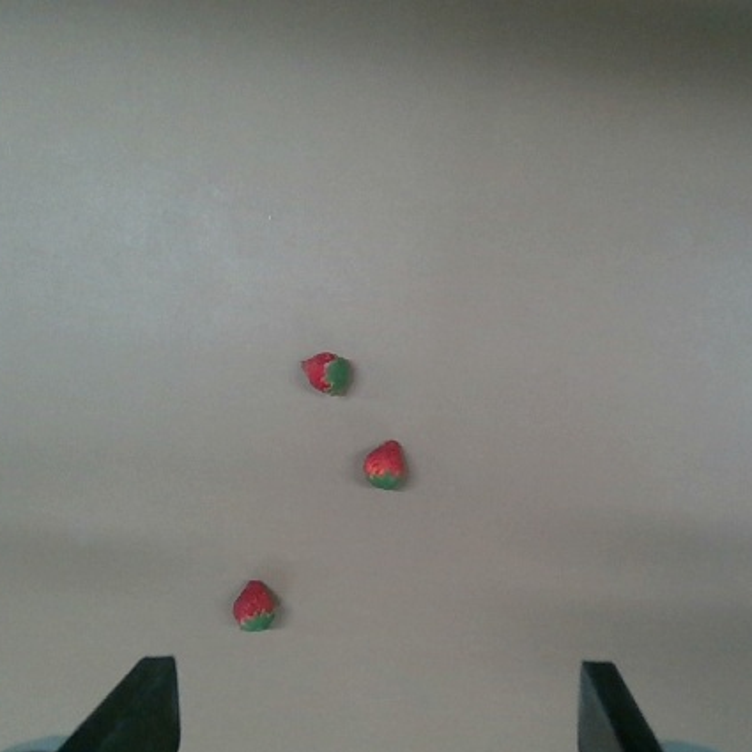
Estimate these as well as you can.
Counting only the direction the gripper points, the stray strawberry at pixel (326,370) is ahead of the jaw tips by 364 mm.
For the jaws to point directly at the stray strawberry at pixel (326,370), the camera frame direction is up.
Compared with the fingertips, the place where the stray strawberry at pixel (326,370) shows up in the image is higher.
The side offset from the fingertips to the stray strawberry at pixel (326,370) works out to 65 mm to the left.
